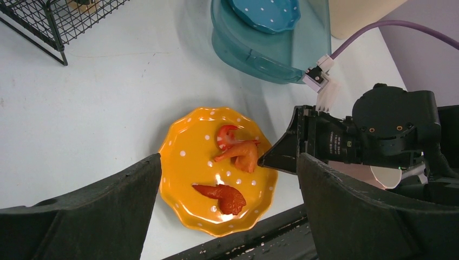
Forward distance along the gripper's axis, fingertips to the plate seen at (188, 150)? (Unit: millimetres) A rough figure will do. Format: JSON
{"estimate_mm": 123}
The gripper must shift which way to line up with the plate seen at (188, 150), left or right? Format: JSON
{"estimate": "left"}
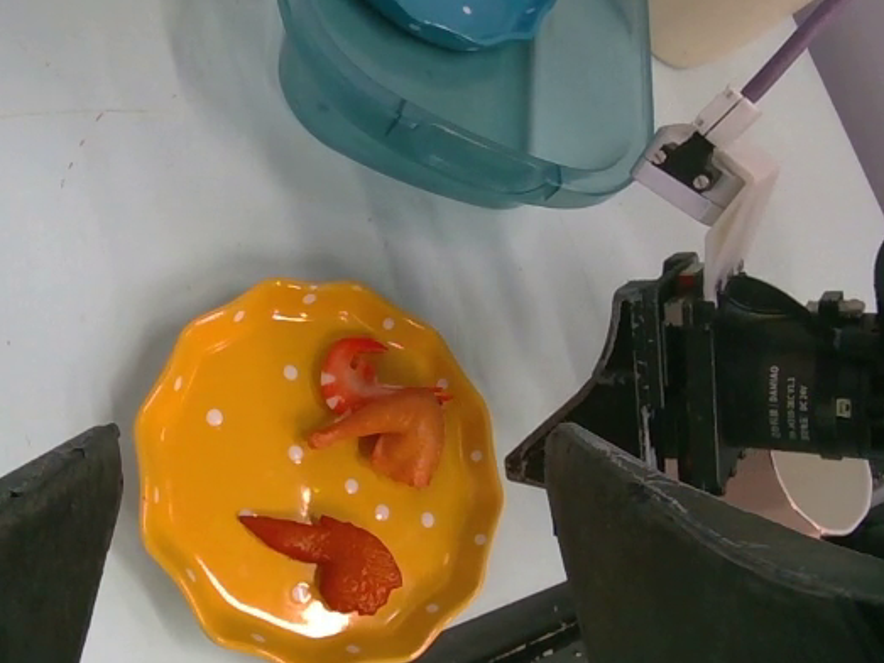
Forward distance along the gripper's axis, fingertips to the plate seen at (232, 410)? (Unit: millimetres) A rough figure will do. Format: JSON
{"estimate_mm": 129}
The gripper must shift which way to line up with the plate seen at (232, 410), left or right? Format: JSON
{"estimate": "left"}
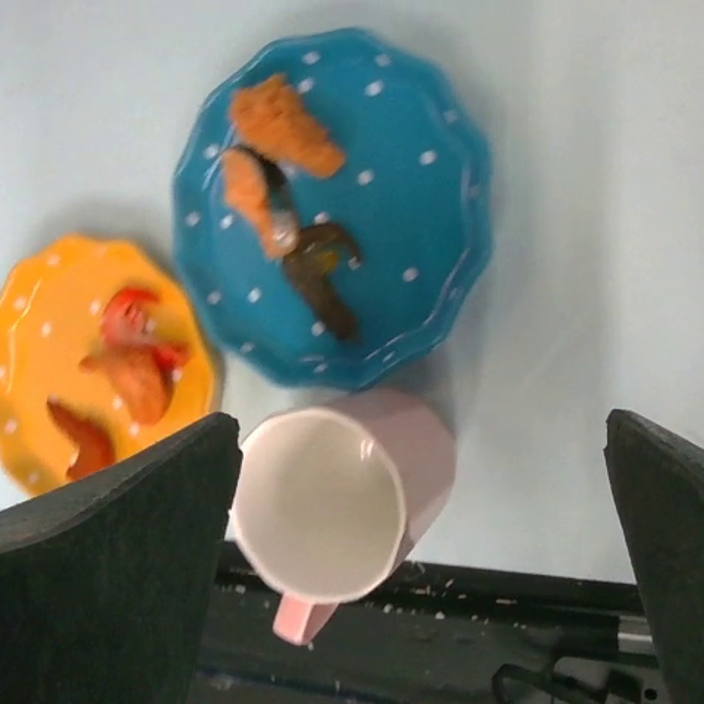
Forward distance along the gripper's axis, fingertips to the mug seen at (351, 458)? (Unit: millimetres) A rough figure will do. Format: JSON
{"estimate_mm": 94}
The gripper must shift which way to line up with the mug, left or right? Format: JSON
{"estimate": "left"}
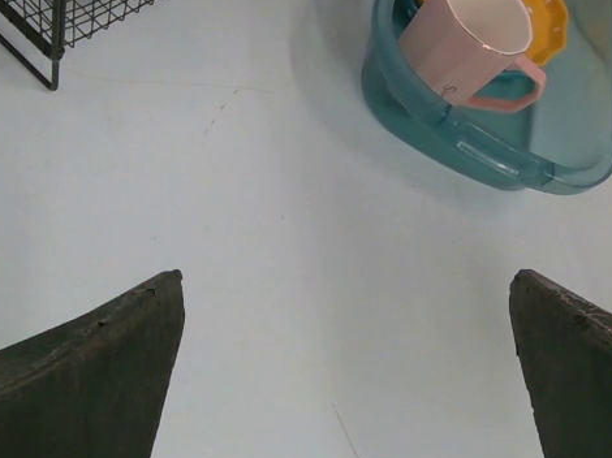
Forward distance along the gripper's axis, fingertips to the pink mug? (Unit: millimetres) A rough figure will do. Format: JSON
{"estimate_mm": 275}
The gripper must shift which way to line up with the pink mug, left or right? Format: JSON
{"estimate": "right"}
